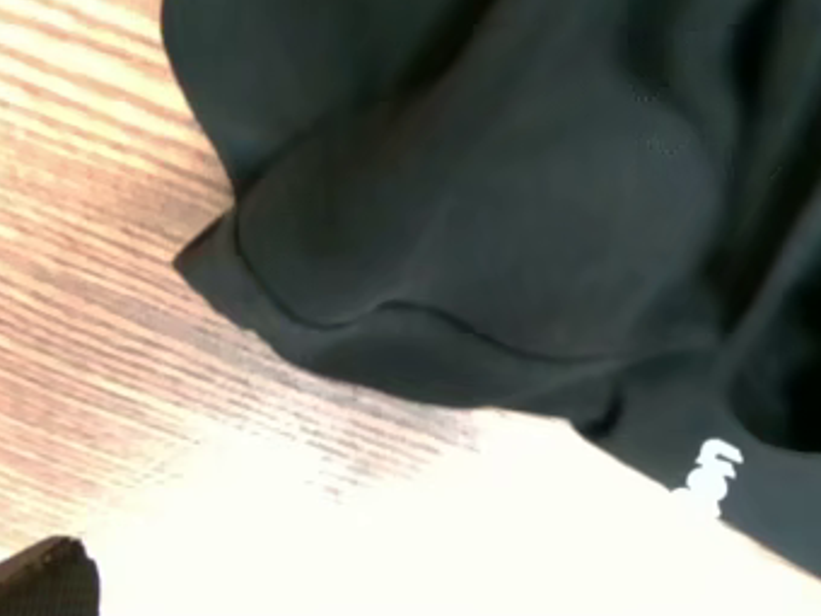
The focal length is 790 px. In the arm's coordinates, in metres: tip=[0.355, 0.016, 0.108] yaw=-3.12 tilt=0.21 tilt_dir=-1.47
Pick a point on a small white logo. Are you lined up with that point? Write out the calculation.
Small white logo: at (706, 489)
Spot straight below the gripper: (479, 333)
Error right in the image ≈ 0.063 m
Error up in the image ≈ -0.046 m
Image right, in the arm's axes = (cos(yaw), sin(yaw)) = (cos(-3.12), sin(-3.12)) = (-1.000, -0.022)
Image up, in the arm's axes = (-sin(yaw), cos(yaw)) = (0.022, -1.000)
Move = error right × image right + error up × image up = 0.063 × (-1.000, -0.022) + (-0.046) × (0.022, -1.000) = (-0.064, 0.045) m
Goal = tip + move = (0.355, 0.016) + (-0.064, 0.045) = (0.291, 0.061) m
Distance to move = √((-0.064)² + 0.045²) = 0.078 m
Lined up (within 0.02 m)? 0.078 ≥ 0.02, so no
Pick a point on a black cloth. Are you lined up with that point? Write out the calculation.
Black cloth: at (732, 155)
Spot straight below the gripper: (479, 333)
Error right in the image ≈ 0.063 m
Error up in the image ≈ 0.046 m
Image right, in the arm's axes = (cos(yaw), sin(yaw)) = (cos(-3.12), sin(-3.12)) = (-1.000, -0.022)
Image up, in the arm's axes = (-sin(yaw), cos(yaw)) = (0.022, -1.000)
Move = error right × image right + error up × image up = 0.063 × (-1.000, -0.022) + 0.046 × (0.022, -1.000) = (-0.062, -0.047) m
Goal = tip + move = (0.355, 0.016) + (-0.062, -0.047) = (0.293, -0.031) m
Distance to move = √((-0.062)² + (-0.047)²) = 0.078 m
Lined up (within 0.02 m)? 0.078 ≥ 0.02, so no
